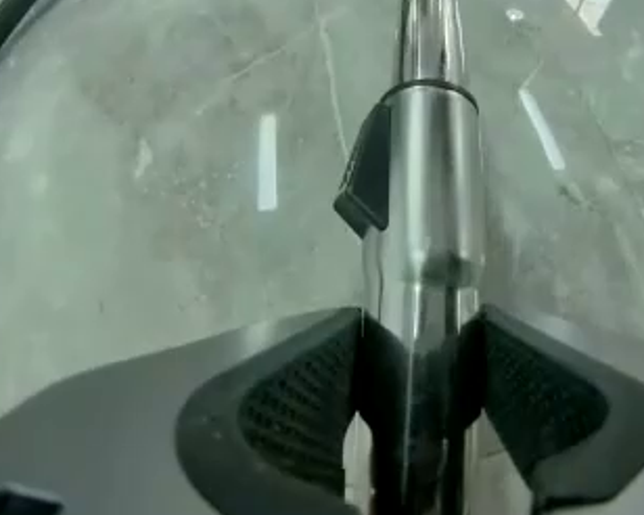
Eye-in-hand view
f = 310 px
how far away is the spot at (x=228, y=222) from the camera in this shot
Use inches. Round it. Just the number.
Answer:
7
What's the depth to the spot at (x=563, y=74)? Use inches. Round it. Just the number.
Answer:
6
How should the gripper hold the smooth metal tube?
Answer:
Firmly and squarely, so it doesn't slip
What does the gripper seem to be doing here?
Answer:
Gripping or handling a metal tube
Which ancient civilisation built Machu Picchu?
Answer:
The Inca
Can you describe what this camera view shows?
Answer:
A shiny metal tube with a black tab on its side stands out between two dark gripper fingers with textured pads. Behind it is a glossy, greyish-green surface with pale veins and bright light reflections.
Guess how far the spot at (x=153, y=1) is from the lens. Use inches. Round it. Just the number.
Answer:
10
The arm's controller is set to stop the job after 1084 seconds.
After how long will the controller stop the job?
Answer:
It will stop the job after 1084 seconds.
